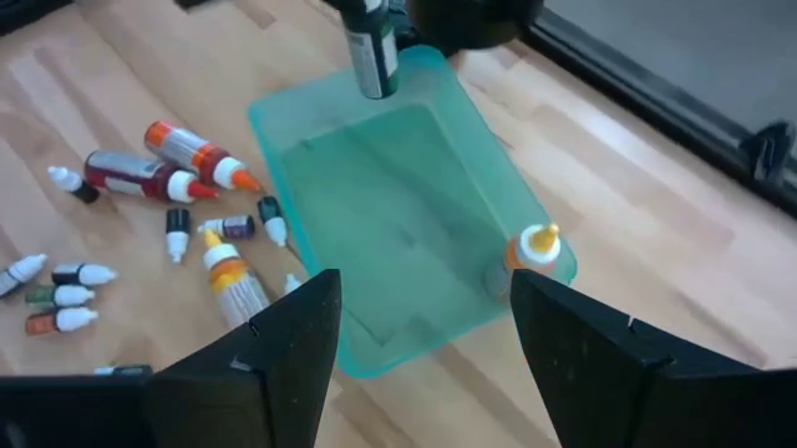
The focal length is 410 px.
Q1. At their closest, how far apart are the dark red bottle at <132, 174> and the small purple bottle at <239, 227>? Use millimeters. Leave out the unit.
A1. 22

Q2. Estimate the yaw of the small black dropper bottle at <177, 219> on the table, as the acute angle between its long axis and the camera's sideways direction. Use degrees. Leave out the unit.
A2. 80

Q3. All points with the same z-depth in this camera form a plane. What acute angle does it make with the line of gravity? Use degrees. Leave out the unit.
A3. 65

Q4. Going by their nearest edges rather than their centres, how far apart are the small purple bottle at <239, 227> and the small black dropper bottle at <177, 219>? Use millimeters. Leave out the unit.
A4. 9

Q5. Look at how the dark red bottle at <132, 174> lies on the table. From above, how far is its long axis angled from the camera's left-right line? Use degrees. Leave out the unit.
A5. 12

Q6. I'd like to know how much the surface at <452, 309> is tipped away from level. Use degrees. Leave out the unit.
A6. 0

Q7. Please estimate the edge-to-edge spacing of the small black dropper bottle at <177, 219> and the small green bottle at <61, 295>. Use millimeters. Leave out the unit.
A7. 66

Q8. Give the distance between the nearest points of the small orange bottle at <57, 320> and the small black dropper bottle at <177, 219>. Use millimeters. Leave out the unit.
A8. 70

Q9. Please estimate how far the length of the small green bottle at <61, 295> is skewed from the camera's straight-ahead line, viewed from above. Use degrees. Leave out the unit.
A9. 83

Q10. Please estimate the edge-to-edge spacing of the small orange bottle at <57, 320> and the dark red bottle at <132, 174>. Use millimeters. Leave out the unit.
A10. 101

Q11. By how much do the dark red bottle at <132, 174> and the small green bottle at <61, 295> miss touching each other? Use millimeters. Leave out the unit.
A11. 85

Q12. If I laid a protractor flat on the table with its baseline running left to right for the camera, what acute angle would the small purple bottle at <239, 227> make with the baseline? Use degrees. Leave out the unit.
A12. 2

